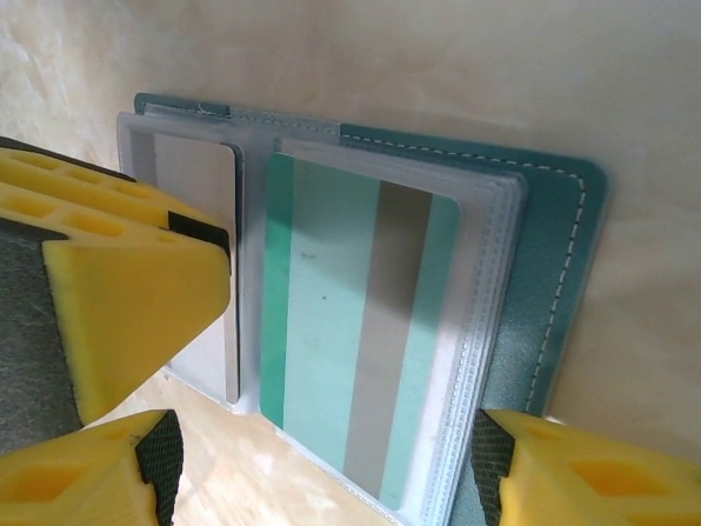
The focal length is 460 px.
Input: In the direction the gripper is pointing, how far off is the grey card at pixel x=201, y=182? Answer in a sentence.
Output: The approach depth from the fingertips to the grey card at pixel x=201, y=182 is about 6.2 cm.
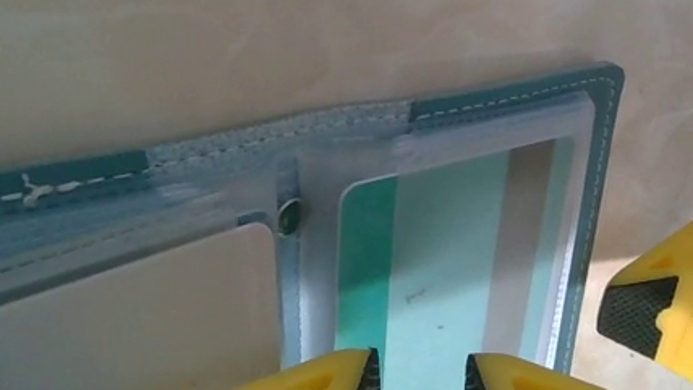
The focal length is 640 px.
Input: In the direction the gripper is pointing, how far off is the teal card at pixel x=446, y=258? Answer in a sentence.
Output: The approach depth from the fingertips to the teal card at pixel x=446, y=258 is about 2.3 cm.
